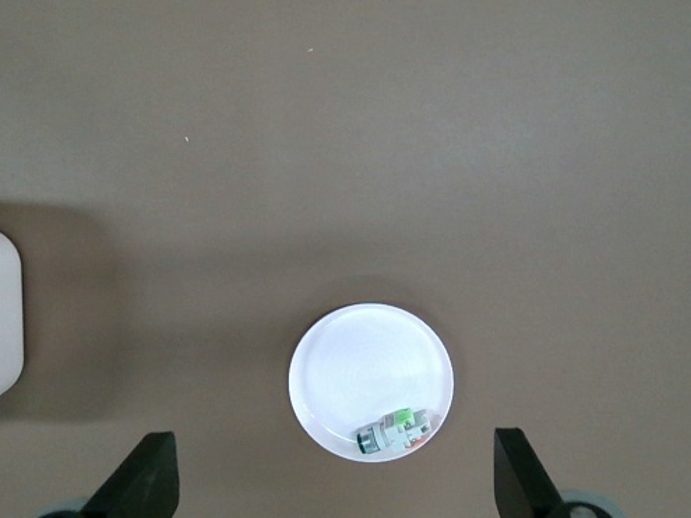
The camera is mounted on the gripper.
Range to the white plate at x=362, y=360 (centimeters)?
61.6 cm
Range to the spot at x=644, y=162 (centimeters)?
56.8 cm
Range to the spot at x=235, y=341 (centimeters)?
62.6 cm
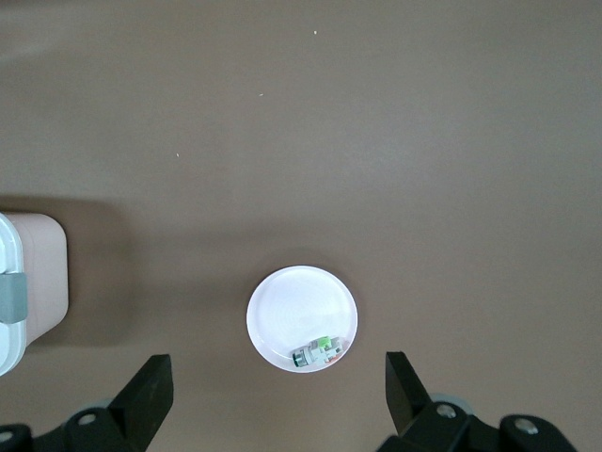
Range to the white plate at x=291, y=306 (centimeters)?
61.4 cm
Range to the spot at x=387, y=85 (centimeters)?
57.5 cm
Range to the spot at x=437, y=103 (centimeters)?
57.7 cm
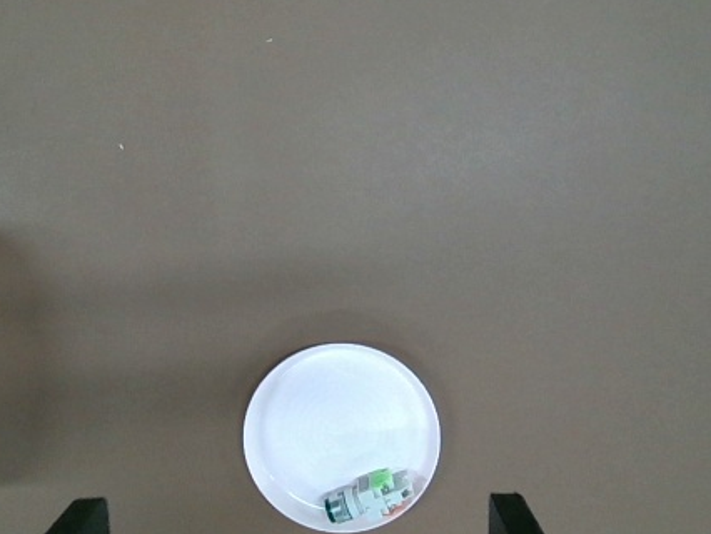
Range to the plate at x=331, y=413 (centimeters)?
61.1 cm
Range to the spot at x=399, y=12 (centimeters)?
57.9 cm
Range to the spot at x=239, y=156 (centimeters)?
59.1 cm
